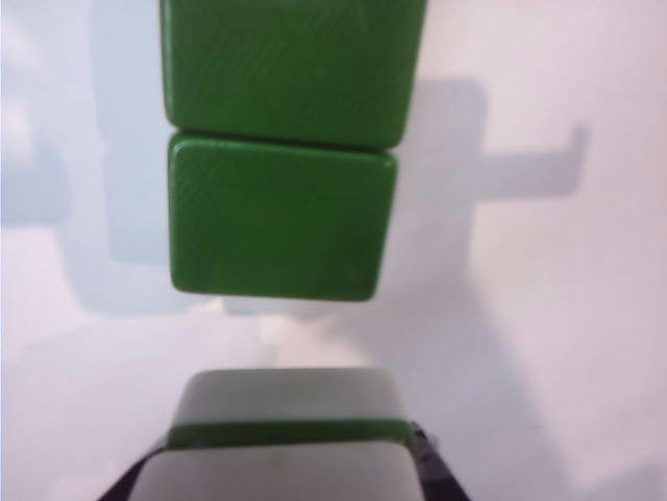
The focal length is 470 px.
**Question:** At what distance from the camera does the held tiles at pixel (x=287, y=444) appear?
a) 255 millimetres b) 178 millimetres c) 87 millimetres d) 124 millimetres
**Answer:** c

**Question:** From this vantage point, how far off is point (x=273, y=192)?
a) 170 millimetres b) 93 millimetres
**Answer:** b

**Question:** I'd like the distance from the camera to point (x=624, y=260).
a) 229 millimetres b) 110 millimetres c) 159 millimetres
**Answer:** c

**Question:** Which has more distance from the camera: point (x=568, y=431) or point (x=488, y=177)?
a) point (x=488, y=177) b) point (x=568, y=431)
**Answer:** b

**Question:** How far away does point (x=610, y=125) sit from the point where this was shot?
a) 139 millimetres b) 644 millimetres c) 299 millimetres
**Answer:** a

